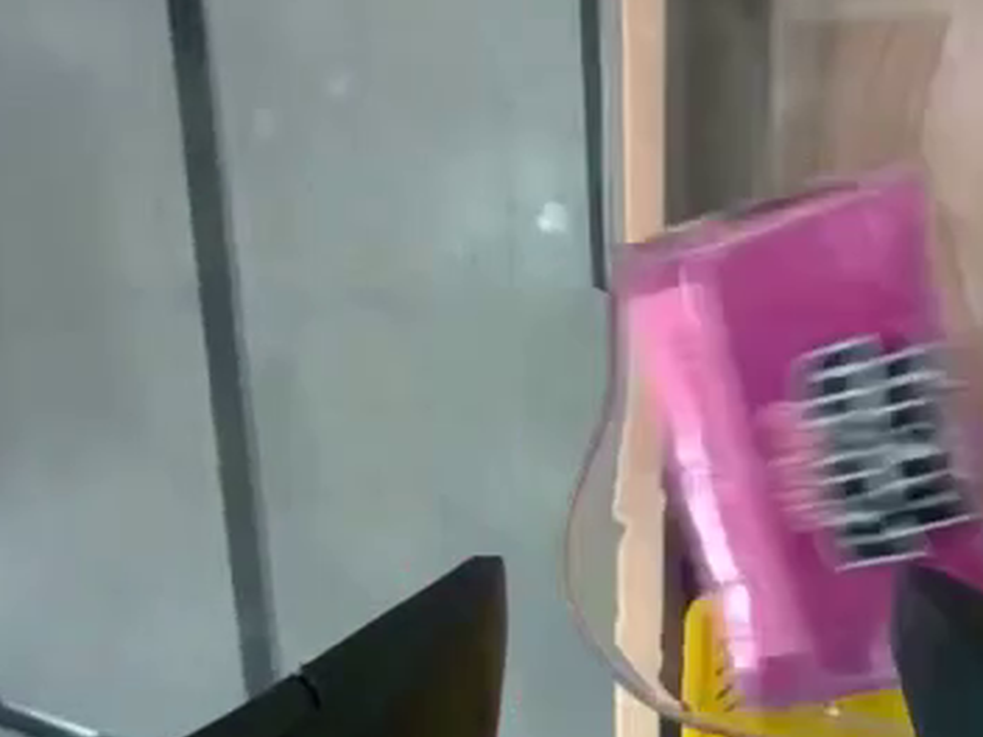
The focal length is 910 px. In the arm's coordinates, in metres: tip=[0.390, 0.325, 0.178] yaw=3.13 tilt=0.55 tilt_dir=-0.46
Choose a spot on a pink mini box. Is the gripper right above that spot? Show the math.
Pink mini box: pixel (822, 475)
Where the gripper would land: (768, 558)
Offset right in the image ≈ 0.007 m
Offset up in the image ≈ 0.013 m
Image right, in the arm's axes = (cos(yaw), sin(yaw)) = (cos(3.13), sin(3.13)) = (-1.000, 0.012)
Image up, in the arm's axes = (-sin(yaw), cos(yaw)) = (-0.012, -1.000)
Move = offset right × image right + offset up × image up = 0.007 × (-1.000, 0.012) + 0.013 × (-0.012, -1.000) = (-0.007, -0.013) m
Target = tip + move = (0.390, 0.325) + (-0.007, -0.013) = (0.383, 0.312) m
Distance to move = √((-0.007)² + (-0.013)²) = 0.015 m
Lined up (within 0.02 m)? 0.015 < 0.02, so yes
